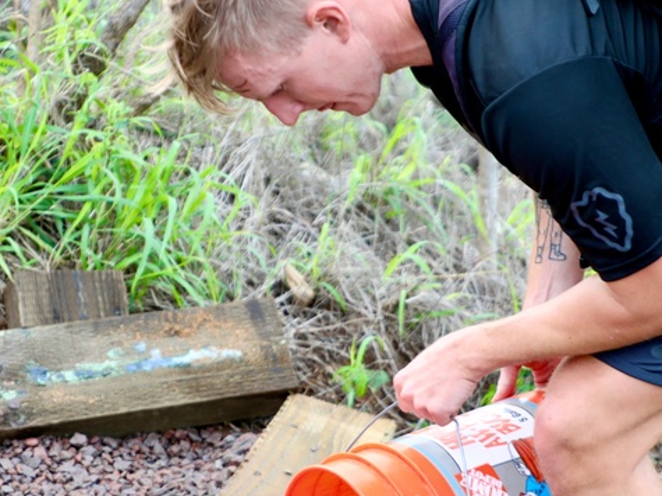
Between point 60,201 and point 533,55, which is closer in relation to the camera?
point 533,55

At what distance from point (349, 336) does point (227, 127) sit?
1.14 metres

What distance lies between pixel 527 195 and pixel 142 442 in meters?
2.38

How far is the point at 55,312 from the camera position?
11.3 feet

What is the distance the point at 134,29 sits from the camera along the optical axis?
5040mm

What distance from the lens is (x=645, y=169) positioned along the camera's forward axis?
65.5 inches

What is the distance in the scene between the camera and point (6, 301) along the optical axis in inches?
138

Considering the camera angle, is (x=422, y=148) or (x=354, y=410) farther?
(x=422, y=148)

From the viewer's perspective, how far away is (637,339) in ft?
6.18

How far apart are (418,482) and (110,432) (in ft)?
4.64

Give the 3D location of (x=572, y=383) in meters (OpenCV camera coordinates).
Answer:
(0.44, 0.25, 2.01)

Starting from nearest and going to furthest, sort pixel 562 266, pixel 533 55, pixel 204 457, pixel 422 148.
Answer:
pixel 533 55, pixel 562 266, pixel 204 457, pixel 422 148

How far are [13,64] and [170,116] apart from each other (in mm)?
646

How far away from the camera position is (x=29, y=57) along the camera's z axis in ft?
13.9

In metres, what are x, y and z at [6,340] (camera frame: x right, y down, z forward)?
(-0.97, 0.28, 3.29)

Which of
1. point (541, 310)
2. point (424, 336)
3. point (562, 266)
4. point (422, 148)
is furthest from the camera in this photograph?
point (422, 148)

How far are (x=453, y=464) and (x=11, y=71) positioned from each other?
289 centimetres

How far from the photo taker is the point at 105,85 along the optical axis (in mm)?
4233

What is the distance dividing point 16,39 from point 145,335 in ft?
5.00

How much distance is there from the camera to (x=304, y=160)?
15.6 feet

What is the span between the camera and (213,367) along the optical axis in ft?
11.1

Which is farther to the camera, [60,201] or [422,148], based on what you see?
[422,148]

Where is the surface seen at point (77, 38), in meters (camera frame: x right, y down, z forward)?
(-0.98, -0.81, 4.27)
